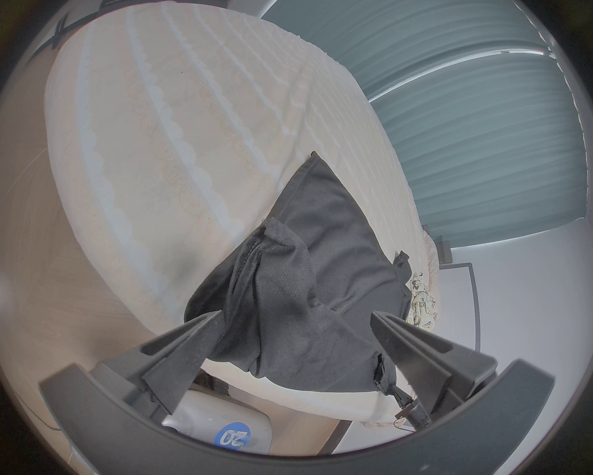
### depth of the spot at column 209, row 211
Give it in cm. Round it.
about 13 cm

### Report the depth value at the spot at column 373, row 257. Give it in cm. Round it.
about 32 cm

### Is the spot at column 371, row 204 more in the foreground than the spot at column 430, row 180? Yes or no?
yes

